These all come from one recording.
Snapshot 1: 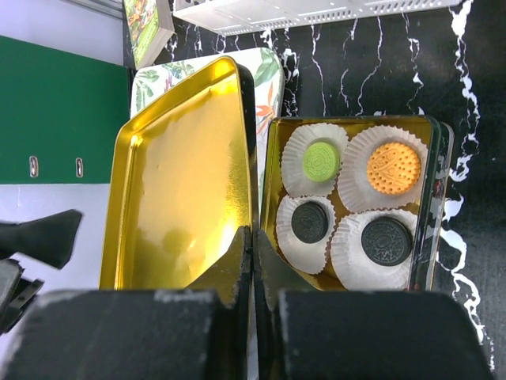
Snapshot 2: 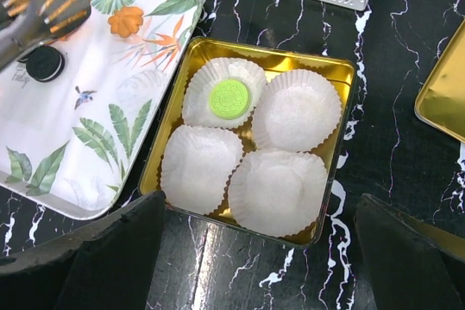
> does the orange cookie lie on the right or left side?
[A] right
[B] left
[B]
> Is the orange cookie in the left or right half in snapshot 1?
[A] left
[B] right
[B]
